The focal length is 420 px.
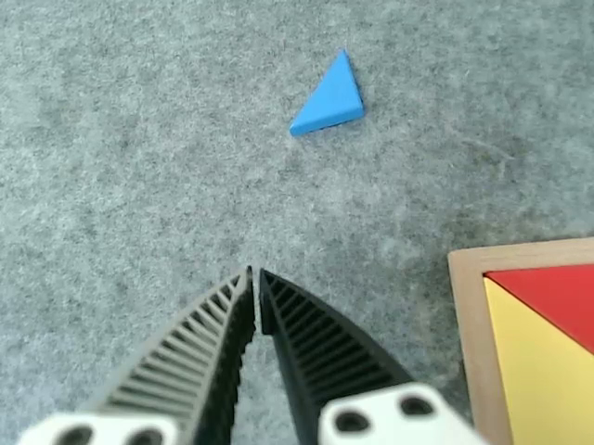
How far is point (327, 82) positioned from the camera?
18.7cm

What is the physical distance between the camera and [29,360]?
0.608ft

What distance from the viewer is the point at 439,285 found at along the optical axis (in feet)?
0.523

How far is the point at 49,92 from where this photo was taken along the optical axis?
0.219 m

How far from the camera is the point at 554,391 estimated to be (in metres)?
0.138

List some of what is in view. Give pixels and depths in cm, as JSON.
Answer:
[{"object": "small blue triangle", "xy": [327, 98], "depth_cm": 18.5}]

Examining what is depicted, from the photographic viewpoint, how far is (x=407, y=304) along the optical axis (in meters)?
0.160

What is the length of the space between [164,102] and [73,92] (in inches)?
2.07

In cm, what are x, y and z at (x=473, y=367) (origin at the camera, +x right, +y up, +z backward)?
(6.2, -5.0, -14.7)

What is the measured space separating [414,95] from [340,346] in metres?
0.126

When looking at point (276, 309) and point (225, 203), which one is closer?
point (276, 309)

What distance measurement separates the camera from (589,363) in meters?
0.138

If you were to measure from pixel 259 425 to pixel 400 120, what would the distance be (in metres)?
0.136

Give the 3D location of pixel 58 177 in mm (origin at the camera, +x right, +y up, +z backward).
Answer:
(-116, 23, -205)

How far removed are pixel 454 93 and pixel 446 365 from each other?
0.109 metres

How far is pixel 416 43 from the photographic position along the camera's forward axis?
7.21 inches

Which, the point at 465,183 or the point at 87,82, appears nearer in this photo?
the point at 465,183

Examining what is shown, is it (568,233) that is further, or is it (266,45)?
(266,45)
